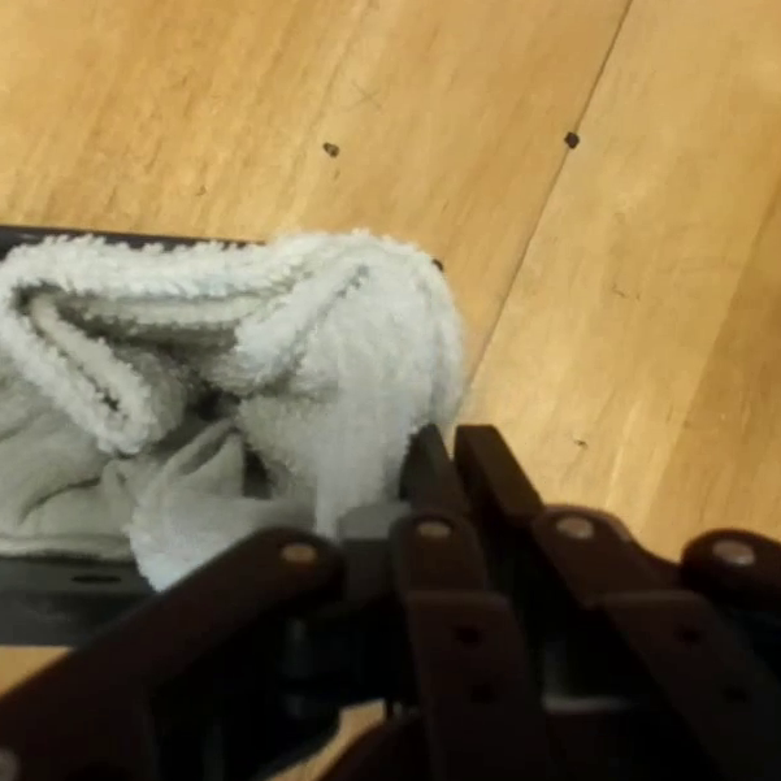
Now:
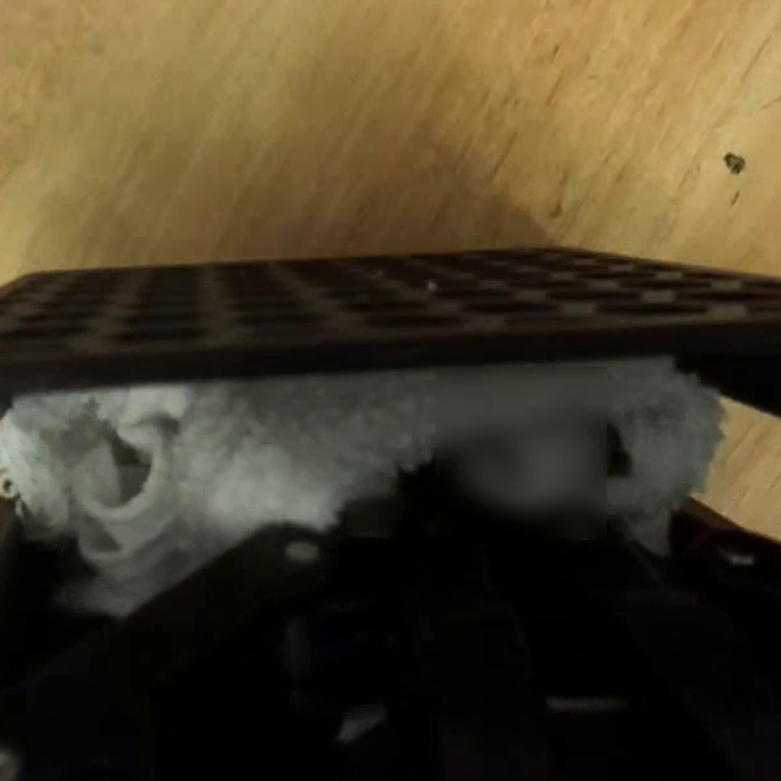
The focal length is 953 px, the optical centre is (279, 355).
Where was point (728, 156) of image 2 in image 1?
[325, 145]
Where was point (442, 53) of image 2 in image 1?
[101, 86]
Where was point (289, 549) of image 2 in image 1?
on the gripper
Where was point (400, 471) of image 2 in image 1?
moved
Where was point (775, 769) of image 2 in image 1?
on the gripper
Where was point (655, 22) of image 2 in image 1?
[256, 57]
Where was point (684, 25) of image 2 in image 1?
[277, 57]
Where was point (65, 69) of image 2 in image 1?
out of view
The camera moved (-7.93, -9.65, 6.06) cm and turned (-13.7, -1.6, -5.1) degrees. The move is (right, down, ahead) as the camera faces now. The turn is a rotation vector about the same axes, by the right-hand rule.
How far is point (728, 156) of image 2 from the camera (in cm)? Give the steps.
In image 1: (325, 145)
Lens distortion: small
Corrected for the turn = (325, 145) rotated by (13.7, 1.6, 5.1) degrees = (388, -106)
Shift in x = 388 - 728 = -340 px
Pixels from centre = 388 - 279 = 109 px
Depth = (focal length * move right - pixels from centre * move ahead) / shift = (953 * (-7.93) - 109 * 6.06) / (-340) = (-7557.29 - 660.54) / (-340) = -8217.83 / (-340) = 24.2 cm
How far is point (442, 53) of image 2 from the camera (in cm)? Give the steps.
In image 1: (101, 86)
Lens distortion: small
Corrected for the turn = (101, 86) rotated by (13.7, 1.6, 5.1) degrees = (149, -197)
Shift in x = 149 - 442 = -293 px
Pixels from centre = 149 - 279 = -130 px
Depth = (focal length * move right - pixels from centre * move ahead) / shift = (953 * (-7.93) - (-130) * 6.06) / (-293) = (-7557.29 - (-787.8)) / (-293) = -6769.49 / (-293) = 23.1 cm
